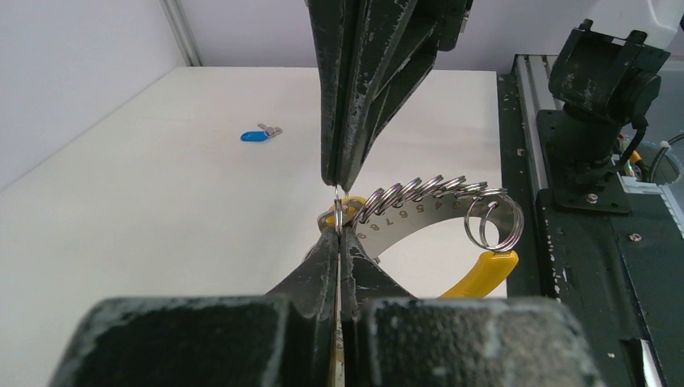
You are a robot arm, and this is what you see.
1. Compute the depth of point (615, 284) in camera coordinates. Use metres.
Around 0.304 m.
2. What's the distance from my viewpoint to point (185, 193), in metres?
0.465 m.
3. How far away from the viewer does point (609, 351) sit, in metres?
Close to 0.265 m.
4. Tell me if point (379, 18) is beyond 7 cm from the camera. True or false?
true
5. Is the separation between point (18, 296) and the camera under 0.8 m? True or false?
true
